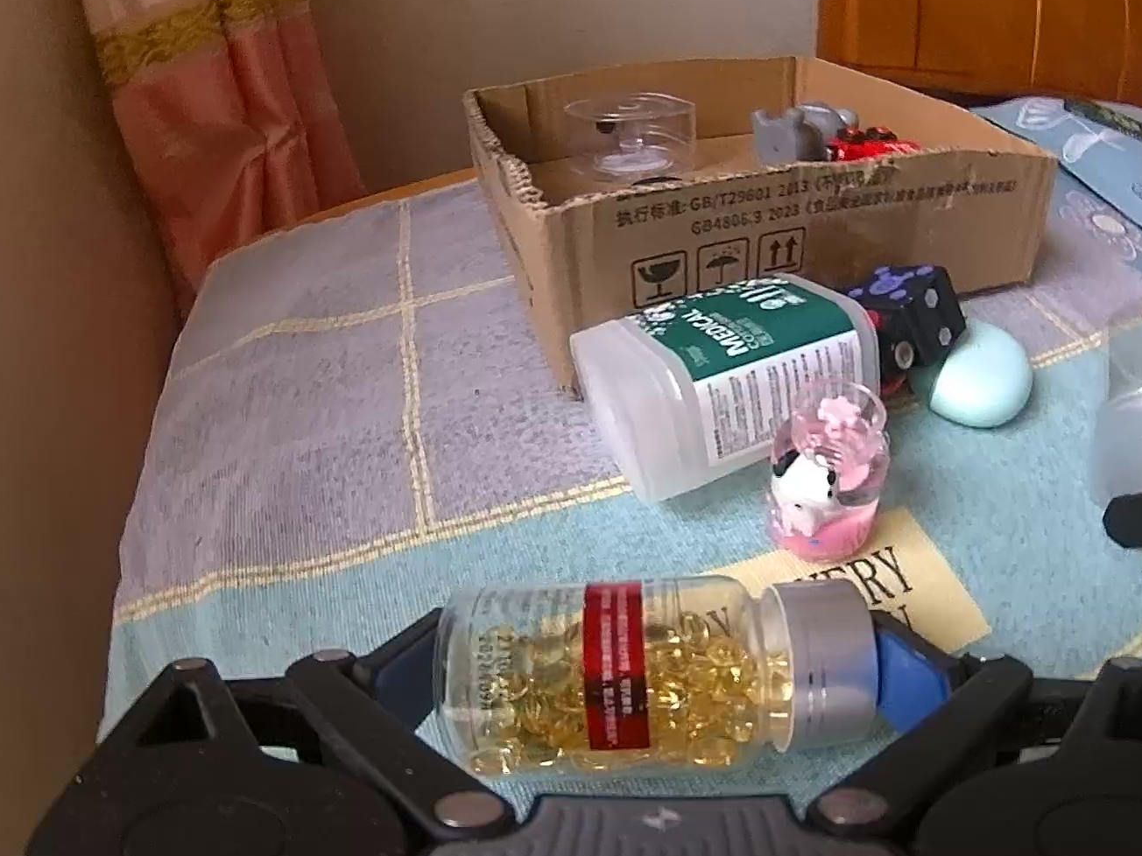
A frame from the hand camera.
Input: Say someone nudges the pink figurine bottle at 831,457 straight away from the middle of the picture. Would it slide right or left?
1: right 2: left
Output: 1
Input: Would the pink figurine bottle at 831,457 get closer to the centre if the camera's view shifted left?
1: no 2: yes
Output: 1
